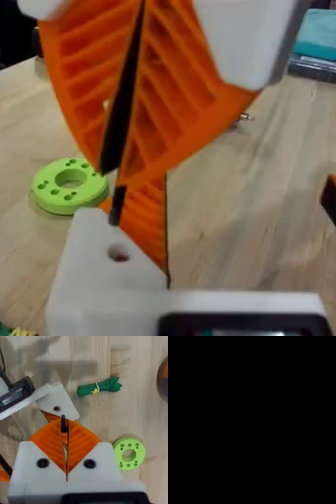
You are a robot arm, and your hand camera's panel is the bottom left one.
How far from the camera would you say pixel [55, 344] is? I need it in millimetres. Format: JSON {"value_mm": 358}
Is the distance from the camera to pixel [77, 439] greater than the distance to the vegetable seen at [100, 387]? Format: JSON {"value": false}
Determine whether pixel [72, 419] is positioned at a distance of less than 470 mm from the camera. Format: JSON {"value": true}
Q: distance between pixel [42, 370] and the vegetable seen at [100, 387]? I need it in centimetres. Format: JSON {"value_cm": 13.4}
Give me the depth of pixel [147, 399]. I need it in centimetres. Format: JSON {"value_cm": 43.9}
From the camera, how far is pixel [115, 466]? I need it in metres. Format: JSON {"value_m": 0.135}
